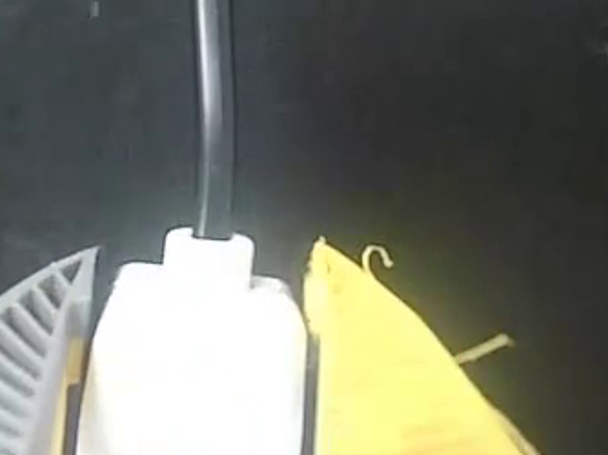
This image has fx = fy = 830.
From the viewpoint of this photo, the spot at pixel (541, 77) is 19.6 cm away.
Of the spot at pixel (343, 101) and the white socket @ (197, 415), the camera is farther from the spot at pixel (343, 101).
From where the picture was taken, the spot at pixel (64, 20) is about 18.1 cm away.
